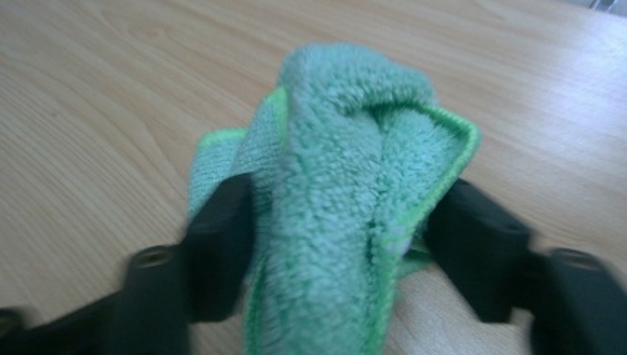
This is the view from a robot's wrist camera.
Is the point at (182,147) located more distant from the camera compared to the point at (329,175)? Yes.
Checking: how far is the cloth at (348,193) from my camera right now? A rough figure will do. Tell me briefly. Maybe 79 millimetres.
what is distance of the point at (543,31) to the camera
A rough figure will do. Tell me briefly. About 228 millimetres.
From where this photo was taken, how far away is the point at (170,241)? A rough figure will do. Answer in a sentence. The point at (170,241) sits about 149 millimetres away.
